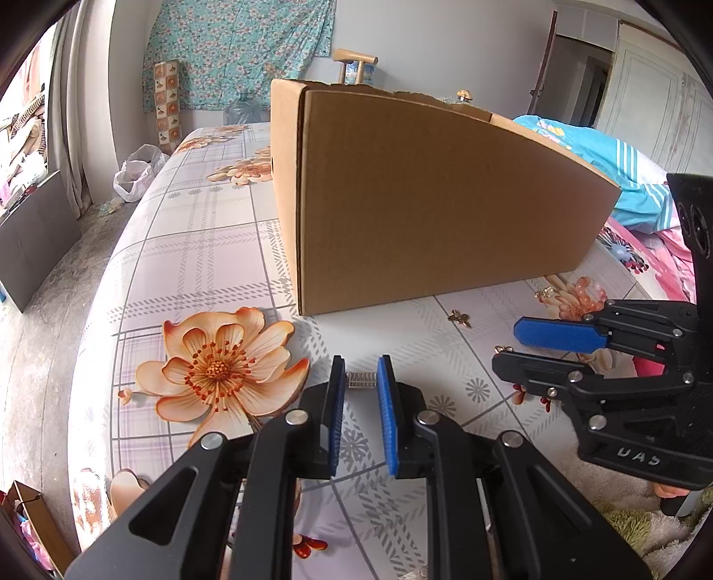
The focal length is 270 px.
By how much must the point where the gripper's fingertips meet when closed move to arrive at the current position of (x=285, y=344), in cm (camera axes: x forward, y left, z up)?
(0.6, 3.7, 1.3)

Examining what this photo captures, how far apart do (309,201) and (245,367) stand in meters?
0.082

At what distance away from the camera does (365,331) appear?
0.149 m

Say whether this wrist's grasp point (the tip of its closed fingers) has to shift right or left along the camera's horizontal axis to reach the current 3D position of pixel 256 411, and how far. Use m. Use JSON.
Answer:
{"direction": "left", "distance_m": 0.044}

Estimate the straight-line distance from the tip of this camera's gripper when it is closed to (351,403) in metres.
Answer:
0.017

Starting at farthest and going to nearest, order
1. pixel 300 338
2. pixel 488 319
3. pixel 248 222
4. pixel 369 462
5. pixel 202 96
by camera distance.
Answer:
pixel 202 96 → pixel 248 222 → pixel 488 319 → pixel 300 338 → pixel 369 462

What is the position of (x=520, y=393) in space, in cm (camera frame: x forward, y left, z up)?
(13.1, -9.4, -5.3)

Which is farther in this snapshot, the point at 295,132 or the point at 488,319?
the point at 488,319

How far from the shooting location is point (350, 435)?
0.109 m

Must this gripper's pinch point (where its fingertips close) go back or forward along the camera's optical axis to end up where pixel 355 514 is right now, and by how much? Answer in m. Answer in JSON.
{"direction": "back", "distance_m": 0.046}

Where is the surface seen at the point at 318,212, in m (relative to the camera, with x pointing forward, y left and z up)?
(0.103, 0.015, 0.035)

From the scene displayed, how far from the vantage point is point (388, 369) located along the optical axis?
4.23 inches

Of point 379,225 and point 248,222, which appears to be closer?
point 379,225

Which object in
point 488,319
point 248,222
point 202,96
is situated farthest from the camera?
point 202,96

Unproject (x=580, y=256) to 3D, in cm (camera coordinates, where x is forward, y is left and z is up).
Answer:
(21.4, -23.4, 4.7)

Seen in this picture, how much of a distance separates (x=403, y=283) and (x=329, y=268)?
0.153 feet

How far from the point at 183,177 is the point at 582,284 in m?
0.467

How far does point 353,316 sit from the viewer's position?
0.155 meters

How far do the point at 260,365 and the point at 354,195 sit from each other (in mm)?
89

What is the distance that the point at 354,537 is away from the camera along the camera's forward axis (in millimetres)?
77

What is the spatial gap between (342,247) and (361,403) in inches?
2.81

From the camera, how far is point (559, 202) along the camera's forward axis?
0.137 metres

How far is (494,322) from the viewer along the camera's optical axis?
0.167m

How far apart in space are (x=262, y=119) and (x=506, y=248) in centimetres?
197.7

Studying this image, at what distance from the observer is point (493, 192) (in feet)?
0.388

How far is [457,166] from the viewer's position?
0.335ft
